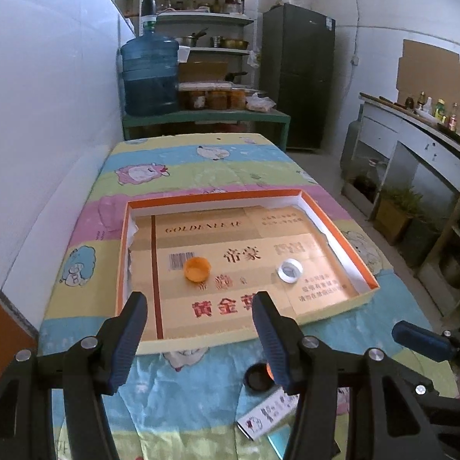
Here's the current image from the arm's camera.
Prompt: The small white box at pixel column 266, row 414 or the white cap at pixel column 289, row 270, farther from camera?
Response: white cap

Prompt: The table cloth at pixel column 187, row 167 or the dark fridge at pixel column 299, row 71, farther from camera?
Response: dark fridge

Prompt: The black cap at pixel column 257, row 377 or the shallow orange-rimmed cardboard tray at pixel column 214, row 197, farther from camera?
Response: shallow orange-rimmed cardboard tray

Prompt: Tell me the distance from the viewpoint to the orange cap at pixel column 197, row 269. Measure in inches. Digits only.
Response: 10.8

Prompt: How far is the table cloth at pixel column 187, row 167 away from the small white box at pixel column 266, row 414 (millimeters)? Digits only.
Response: 487

